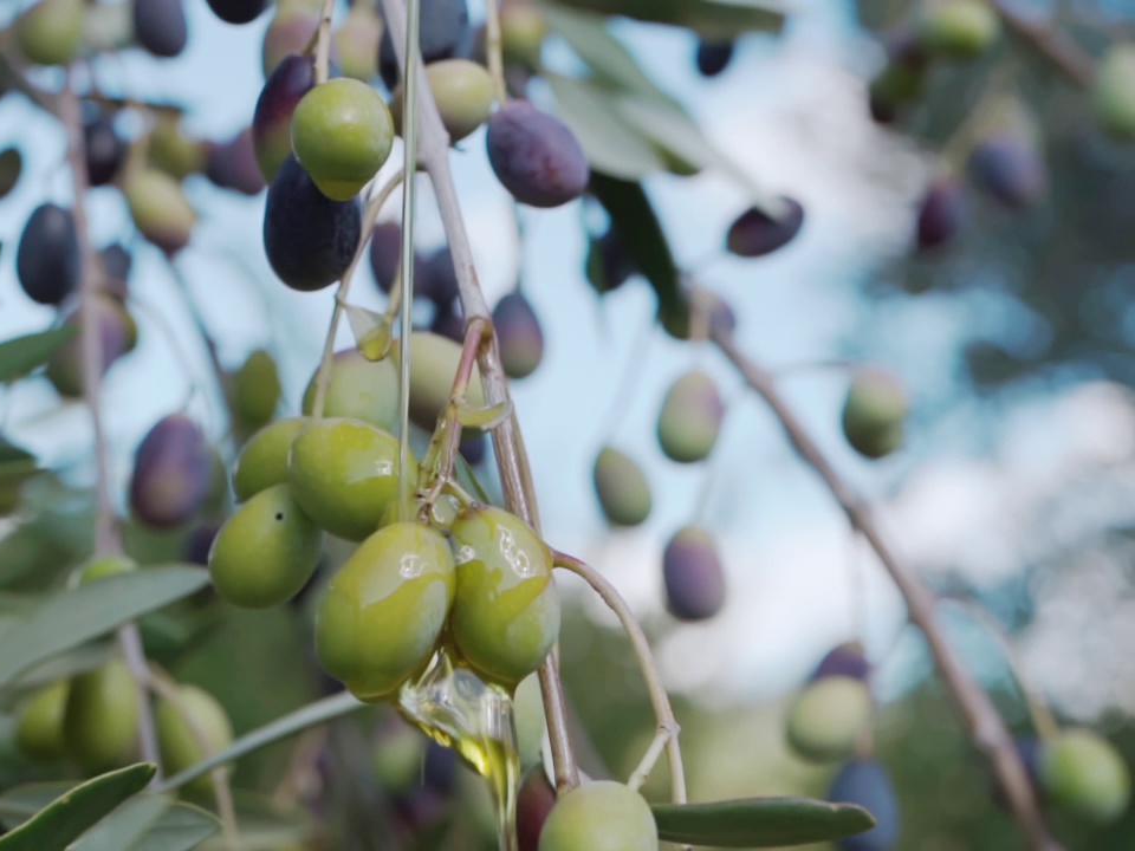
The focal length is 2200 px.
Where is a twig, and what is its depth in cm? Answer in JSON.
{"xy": [647, 671], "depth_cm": 21.7}
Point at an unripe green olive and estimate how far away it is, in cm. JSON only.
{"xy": [503, 596], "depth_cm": 21.6}
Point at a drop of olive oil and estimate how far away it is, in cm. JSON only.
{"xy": [469, 728], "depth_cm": 22.7}
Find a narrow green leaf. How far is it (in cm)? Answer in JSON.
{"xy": [66, 628], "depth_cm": 32.6}
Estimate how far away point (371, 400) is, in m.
0.263
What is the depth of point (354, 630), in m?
0.220
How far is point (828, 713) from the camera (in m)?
0.464
